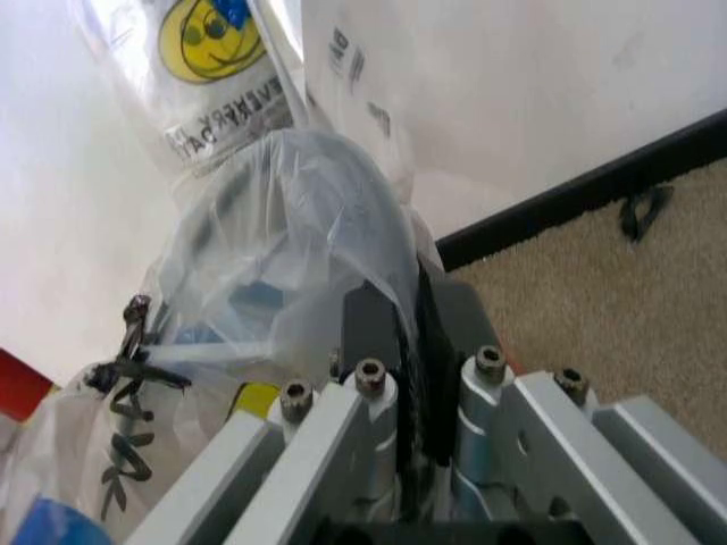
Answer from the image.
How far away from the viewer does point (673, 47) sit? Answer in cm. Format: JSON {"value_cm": 38.7}
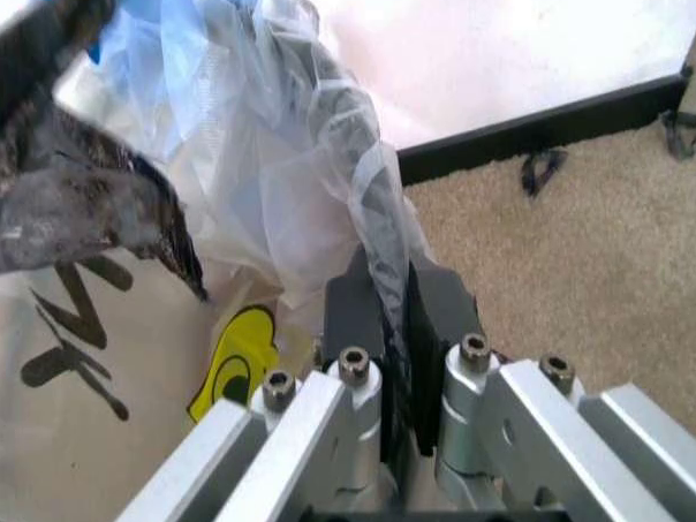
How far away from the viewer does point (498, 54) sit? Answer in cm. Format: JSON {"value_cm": 44.3}
